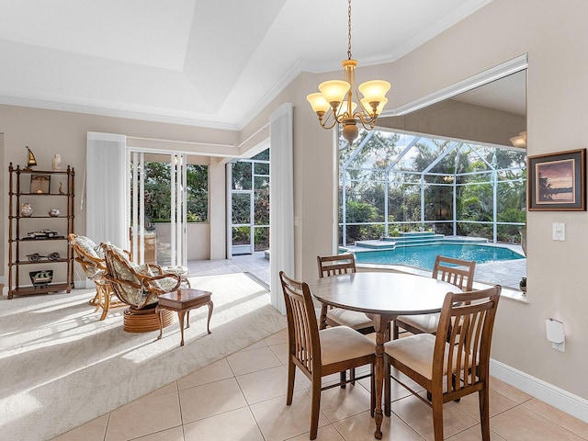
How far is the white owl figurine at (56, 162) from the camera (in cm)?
517.6
